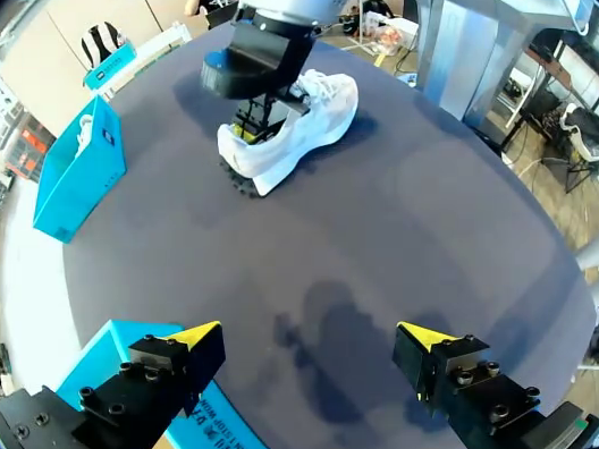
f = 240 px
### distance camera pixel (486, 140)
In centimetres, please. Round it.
Around 86 centimetres.

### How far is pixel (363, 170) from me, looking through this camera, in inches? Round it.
Approximately 15 inches.

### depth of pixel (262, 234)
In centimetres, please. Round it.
Close to 35 centimetres.

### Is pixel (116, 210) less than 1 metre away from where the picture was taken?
Yes

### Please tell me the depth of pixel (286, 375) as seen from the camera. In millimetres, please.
Estimated at 273 millimetres.

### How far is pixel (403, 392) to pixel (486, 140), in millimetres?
I'd say 1183 millimetres.

